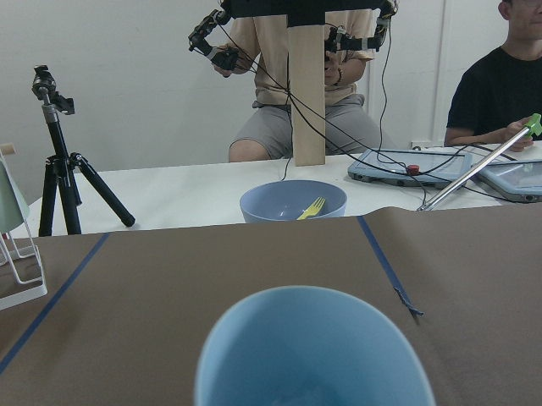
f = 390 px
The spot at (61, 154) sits 28.8 in from the camera.
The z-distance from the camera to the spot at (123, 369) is 14.1 in.
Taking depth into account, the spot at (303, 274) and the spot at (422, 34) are 89.3 in apart.
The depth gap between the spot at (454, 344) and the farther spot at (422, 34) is 76.0 in.
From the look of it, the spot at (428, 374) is 13.1 in from the camera.
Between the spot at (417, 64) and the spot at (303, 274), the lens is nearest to the spot at (303, 274).
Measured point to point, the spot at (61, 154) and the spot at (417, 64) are 86.0 in apart.
